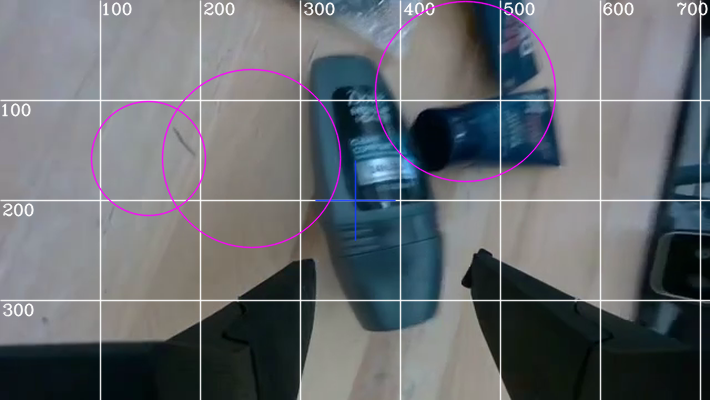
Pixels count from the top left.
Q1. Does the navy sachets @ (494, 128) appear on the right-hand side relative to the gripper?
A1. yes

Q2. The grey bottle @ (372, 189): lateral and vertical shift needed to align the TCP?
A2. 5 mm to the left; 19 mm up

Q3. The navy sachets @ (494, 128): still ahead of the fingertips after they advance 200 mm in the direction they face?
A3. no

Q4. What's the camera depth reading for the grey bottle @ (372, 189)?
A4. about 121 mm

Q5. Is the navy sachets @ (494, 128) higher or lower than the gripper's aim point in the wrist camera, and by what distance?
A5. 31 mm up

